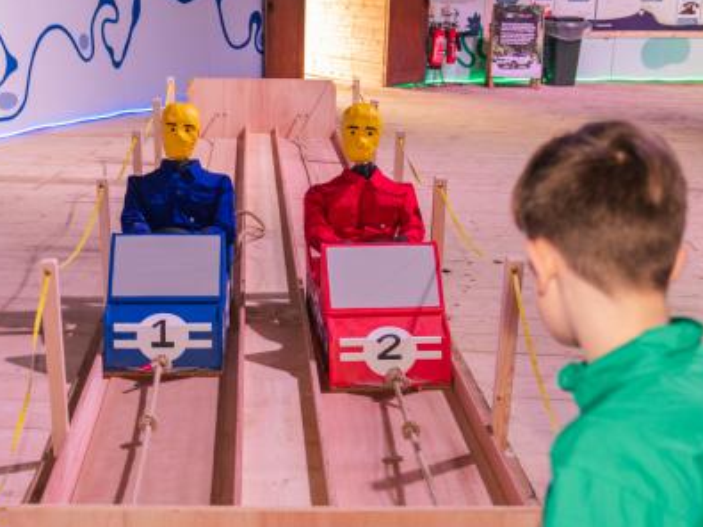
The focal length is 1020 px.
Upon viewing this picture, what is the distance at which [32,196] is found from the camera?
7.39 metres

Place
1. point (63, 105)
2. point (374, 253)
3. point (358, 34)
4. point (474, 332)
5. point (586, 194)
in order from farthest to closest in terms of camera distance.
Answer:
point (358, 34)
point (63, 105)
point (474, 332)
point (374, 253)
point (586, 194)

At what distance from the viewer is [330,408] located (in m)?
3.83

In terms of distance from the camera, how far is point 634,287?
140cm

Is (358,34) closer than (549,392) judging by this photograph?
No

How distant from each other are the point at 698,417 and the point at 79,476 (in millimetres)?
2456

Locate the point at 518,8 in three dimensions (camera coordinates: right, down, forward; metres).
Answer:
(2.28, -3.50, 14.27)

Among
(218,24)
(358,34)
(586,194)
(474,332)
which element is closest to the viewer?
(586,194)

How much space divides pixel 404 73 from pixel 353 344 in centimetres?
1070

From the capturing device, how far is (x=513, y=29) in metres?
14.4

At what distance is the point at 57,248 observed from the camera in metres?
6.10

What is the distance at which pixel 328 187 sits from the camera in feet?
15.7

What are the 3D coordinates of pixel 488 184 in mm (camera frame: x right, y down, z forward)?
(1088, -631, 8272)

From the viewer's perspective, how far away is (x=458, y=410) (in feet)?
12.6

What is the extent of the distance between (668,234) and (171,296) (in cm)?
275

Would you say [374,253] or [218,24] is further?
[218,24]

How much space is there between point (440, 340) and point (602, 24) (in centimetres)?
1210

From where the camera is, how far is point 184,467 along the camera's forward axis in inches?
134

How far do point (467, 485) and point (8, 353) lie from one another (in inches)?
89.0

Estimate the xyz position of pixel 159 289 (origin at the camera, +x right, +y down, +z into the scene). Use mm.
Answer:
(-748, 100, 3928)

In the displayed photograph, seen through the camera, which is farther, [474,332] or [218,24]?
[218,24]

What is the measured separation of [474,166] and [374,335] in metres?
5.23

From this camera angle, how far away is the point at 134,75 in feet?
38.0
